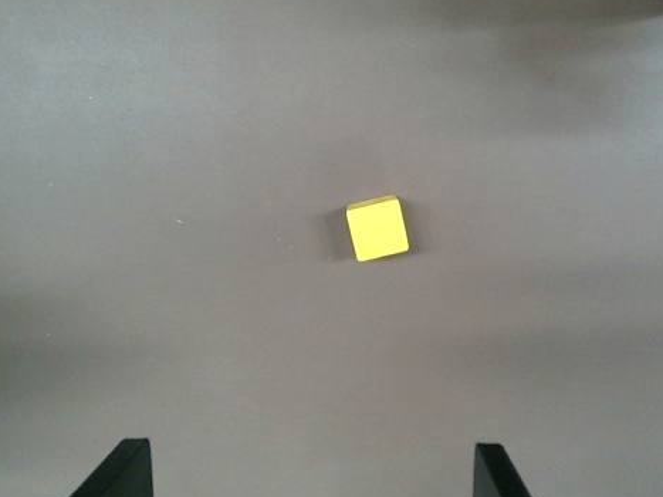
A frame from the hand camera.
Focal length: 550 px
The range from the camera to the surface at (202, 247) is 57 centimeters.
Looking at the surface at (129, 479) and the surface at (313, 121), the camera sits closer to the surface at (129, 479).
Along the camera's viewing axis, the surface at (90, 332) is 59 centimeters out.
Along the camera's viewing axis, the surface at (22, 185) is 56 centimeters out.
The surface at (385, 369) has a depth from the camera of 59 centimeters.
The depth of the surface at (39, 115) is 54 centimeters.
